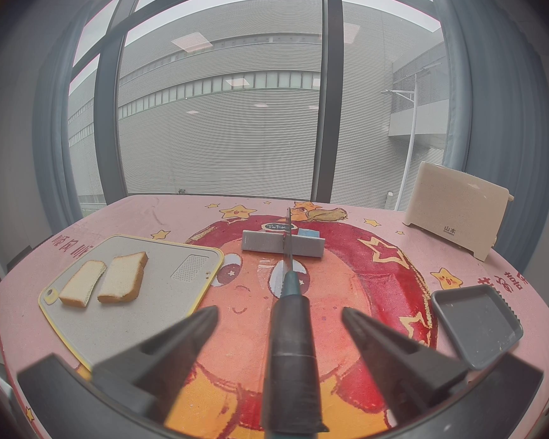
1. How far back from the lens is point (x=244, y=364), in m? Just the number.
0.096
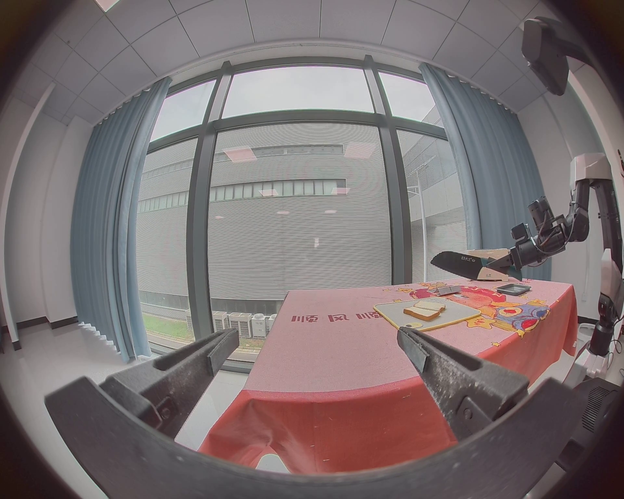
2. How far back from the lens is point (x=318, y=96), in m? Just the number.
1.193
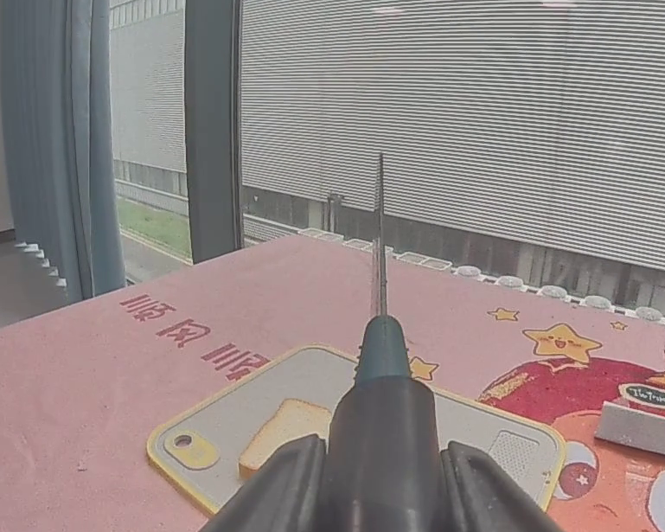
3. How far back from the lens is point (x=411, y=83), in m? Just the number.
1.042
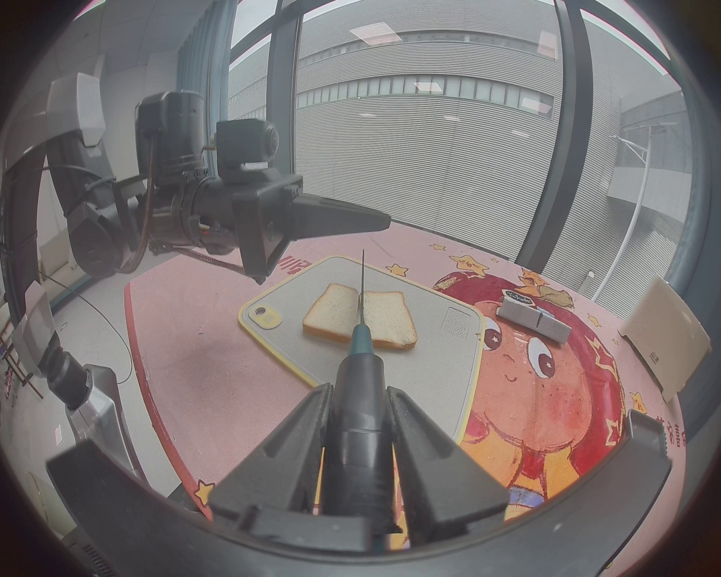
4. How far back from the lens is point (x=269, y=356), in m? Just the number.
0.172
